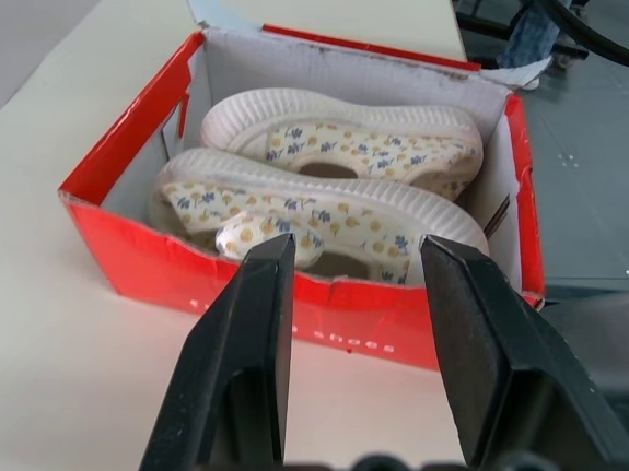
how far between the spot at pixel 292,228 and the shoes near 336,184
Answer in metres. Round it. 0.03 m.
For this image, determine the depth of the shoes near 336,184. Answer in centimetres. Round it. 20 cm.
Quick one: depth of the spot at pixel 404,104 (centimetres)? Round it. 26 cm.
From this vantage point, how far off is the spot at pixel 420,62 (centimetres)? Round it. 25 cm.
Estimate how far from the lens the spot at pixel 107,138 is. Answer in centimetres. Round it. 20 cm.
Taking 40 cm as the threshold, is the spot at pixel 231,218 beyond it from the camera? No.
